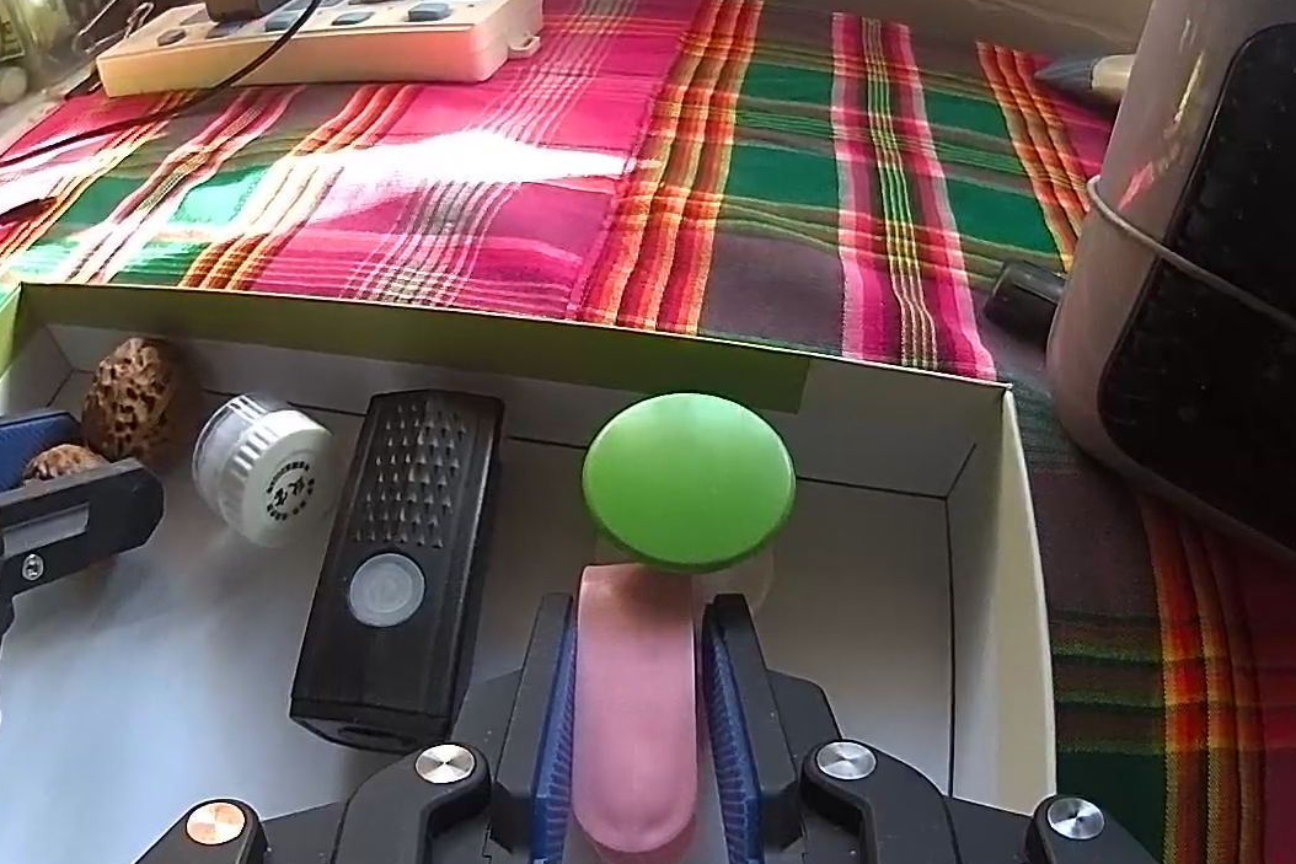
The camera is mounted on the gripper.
- Locate the small heater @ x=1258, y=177 in 3D relative to the camera. Output x, y, z in m, where the axes are x right, y up, z backward.
= [0.104, 0.042, -0.089]
- What is the position of the green knob expressed in the camera frame? Axes: x right, y up, z backward. Answer in m.
= [0.008, -0.008, -0.116]
